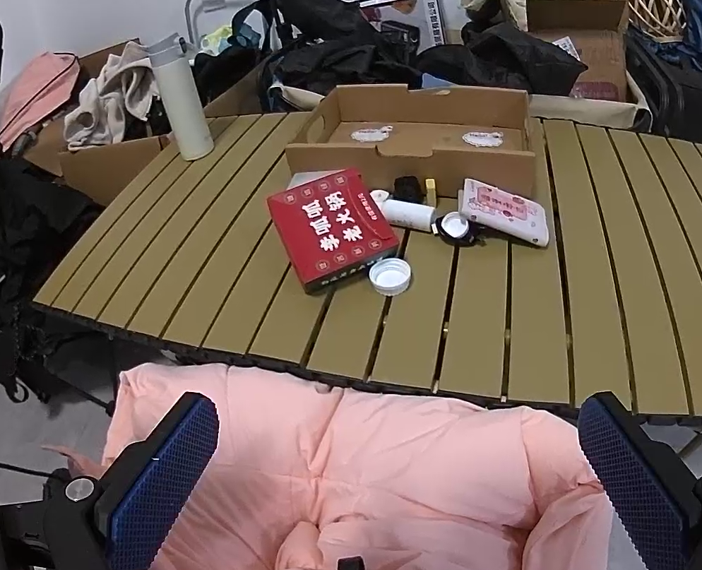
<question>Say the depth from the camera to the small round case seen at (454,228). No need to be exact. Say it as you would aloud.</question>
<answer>Forty-six centimetres.</answer>
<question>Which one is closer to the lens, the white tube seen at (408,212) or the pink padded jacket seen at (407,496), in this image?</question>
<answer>The pink padded jacket.</answer>
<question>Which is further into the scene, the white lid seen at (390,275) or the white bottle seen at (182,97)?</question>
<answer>The white bottle.</answer>
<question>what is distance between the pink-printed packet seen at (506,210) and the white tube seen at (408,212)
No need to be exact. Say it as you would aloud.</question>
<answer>Eleven centimetres.</answer>
